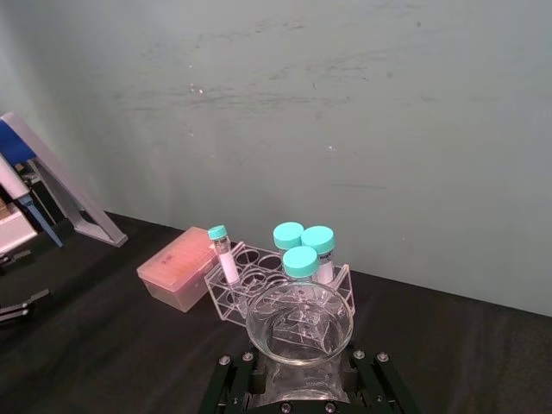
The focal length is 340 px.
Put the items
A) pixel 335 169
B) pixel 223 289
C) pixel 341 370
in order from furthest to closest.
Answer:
1. pixel 335 169
2. pixel 223 289
3. pixel 341 370

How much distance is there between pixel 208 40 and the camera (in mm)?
718

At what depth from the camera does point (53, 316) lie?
0.52 meters

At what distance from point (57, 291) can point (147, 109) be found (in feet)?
1.86

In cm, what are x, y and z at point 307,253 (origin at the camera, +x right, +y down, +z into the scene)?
(3.1, 4.4, 32.8)

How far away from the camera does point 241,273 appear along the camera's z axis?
42.2cm

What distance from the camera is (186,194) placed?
1.07 m

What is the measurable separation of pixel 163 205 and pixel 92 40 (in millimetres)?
539

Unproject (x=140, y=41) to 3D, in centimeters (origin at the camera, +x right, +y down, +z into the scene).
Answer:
(-33.2, -40.8, 82.7)

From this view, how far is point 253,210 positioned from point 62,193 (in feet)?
1.49

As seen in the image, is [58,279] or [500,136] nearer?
[500,136]

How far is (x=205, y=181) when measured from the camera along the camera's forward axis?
3.233ft

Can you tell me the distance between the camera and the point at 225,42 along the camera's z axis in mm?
699

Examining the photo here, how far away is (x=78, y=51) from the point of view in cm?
98.0

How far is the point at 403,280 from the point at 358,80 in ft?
1.52

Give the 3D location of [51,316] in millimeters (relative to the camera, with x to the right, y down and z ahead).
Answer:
(-345, 167, 518)

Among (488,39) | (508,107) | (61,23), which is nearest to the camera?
(488,39)

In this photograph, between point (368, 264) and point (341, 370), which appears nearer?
point (341, 370)

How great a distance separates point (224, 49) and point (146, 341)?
1.892 feet

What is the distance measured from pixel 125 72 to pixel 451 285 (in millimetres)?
971

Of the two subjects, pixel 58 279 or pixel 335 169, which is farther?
pixel 335 169

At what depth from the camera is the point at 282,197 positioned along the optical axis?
85.4cm

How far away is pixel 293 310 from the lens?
0.15 metres
